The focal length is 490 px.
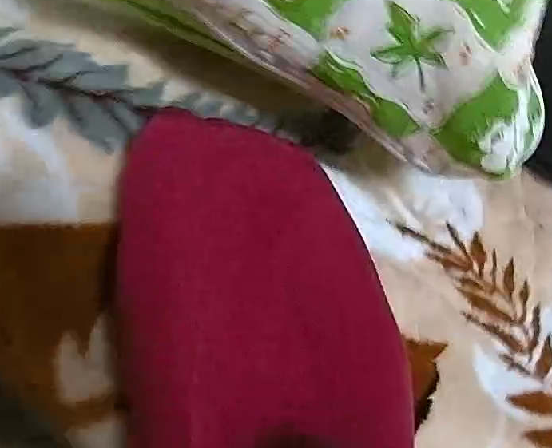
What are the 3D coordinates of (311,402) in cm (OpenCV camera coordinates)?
(1.0, 4.4, 11.8)

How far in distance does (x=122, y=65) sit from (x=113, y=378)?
0.130m

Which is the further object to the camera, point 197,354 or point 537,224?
point 537,224

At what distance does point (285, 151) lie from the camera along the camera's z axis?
180 mm

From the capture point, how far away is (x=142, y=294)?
0.376ft

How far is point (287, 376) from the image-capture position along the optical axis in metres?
0.118

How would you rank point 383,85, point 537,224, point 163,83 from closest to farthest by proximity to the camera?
1. point 383,85
2. point 163,83
3. point 537,224

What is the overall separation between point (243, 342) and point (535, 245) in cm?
23.1

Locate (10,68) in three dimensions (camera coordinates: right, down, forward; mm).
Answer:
(-90, -60, 150)

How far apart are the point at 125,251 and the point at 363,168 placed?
14.6 centimetres

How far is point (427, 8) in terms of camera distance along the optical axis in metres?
0.140

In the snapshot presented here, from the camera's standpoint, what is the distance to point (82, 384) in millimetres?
97

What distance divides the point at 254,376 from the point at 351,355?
0.117 ft

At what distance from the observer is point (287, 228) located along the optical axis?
0.151 metres

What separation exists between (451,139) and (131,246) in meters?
0.117

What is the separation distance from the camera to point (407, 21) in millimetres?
144

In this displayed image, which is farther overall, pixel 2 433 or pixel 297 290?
pixel 297 290

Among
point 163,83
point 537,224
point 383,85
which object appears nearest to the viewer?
point 383,85

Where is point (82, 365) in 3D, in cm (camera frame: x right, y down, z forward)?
(-4.3, 3.1, 10.0)

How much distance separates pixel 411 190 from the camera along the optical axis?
9.93 inches

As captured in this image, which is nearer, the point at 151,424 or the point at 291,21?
the point at 151,424

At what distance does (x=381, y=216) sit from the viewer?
8.86 inches

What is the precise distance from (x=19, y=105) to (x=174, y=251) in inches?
2.92
